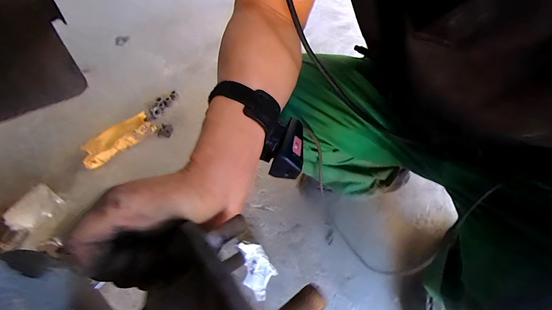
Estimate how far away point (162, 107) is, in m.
0.765
